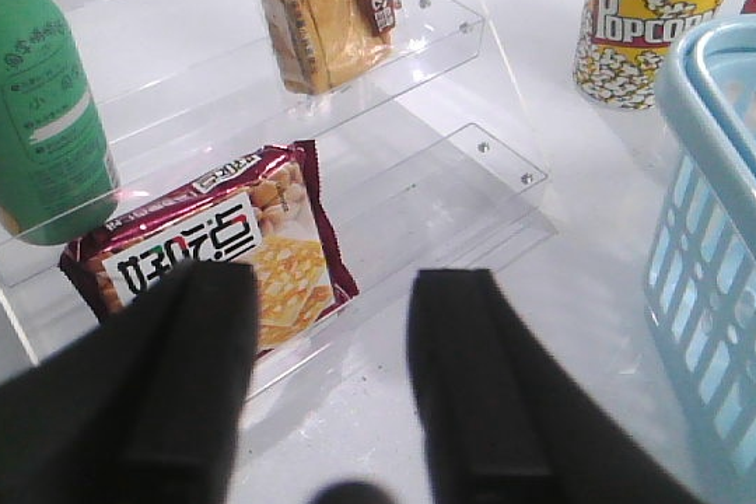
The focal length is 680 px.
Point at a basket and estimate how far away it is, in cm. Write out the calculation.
Pixel: (716, 284)
Endpoints: (717, 20), (717, 459)
Span in pixels = 459 − 20 = 439 px
True span ≈ 23.0 cm
Distance from the camera = focal length × true span ÷ span in pixels = 680 × 23.0 ÷ 439 = 35.6 cm
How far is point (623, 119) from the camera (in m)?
0.588
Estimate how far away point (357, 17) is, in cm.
43.9
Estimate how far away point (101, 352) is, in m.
0.085
